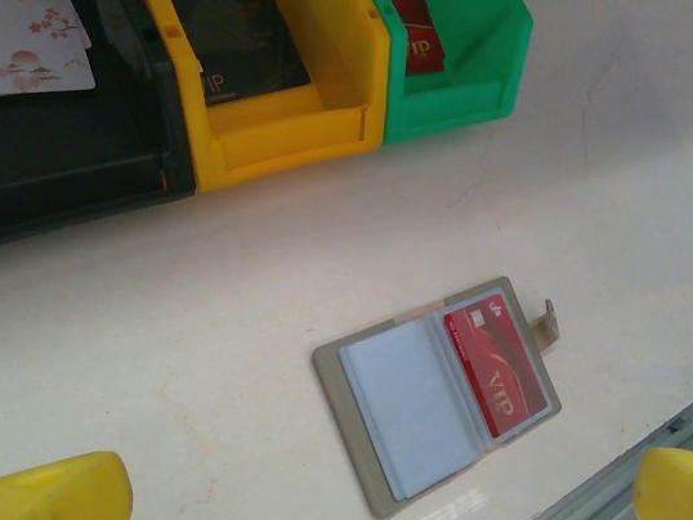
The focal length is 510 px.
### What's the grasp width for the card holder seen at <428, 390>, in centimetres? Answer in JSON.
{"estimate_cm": 9.9}

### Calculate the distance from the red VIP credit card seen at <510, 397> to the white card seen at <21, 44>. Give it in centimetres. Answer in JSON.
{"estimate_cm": 35.2}

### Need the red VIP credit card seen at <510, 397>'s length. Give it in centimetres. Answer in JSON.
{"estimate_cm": 8.5}

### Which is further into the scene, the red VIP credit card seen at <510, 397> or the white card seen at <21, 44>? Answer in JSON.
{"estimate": "red VIP credit card"}

